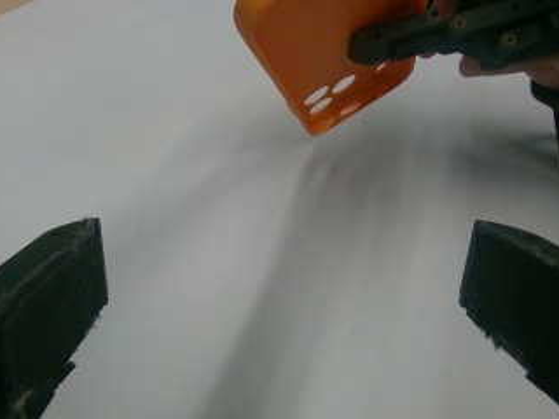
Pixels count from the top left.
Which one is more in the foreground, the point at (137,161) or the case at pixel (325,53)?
The case at pixel (325,53)

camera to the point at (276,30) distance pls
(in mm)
144 mm

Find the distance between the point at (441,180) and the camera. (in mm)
283 mm

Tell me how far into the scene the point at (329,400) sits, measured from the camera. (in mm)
167 mm

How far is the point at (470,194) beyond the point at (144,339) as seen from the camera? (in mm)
114 mm

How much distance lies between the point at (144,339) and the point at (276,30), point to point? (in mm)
142 mm

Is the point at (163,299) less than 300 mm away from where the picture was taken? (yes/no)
Yes

